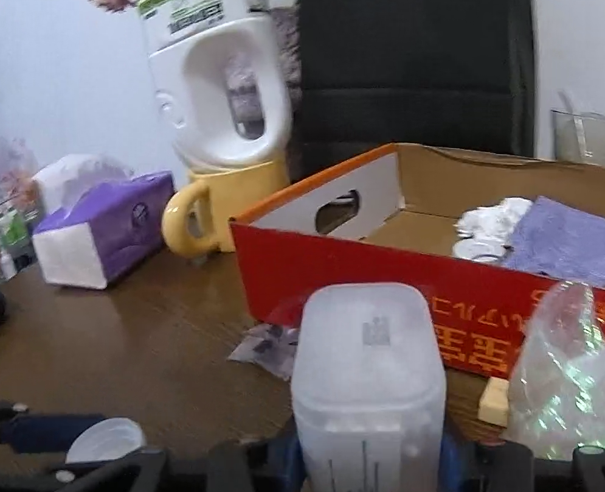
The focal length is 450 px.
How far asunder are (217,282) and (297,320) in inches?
4.52

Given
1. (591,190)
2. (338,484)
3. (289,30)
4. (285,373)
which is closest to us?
(338,484)

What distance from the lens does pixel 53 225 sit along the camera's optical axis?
1.254 feet

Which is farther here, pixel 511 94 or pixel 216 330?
pixel 511 94

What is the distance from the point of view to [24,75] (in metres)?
1.366

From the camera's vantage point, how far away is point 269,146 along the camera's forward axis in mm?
389

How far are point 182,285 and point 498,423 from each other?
27.2 cm

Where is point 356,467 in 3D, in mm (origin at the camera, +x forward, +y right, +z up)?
(94, 11, -51)

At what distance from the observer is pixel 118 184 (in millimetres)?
428

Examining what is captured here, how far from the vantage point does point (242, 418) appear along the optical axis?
0.217m

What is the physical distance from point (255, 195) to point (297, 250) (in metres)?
0.160

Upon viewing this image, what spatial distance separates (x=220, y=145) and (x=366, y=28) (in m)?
0.199

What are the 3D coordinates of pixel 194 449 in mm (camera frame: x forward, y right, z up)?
(200, -55, -96)

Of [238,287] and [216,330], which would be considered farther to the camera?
[238,287]

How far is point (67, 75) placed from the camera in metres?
1.137

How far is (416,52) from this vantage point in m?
0.411

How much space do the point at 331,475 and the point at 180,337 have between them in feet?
0.715

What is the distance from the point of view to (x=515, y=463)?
75 mm

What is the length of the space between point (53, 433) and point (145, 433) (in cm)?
5.6

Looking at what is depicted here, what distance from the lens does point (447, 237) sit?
1.241 feet

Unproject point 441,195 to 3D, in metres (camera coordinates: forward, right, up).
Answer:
(0.417, 0.131, 0.050)

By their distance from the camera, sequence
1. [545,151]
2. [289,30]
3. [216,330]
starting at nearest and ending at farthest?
1. [216,330]
2. [545,151]
3. [289,30]

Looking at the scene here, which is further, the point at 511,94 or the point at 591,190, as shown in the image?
the point at 511,94
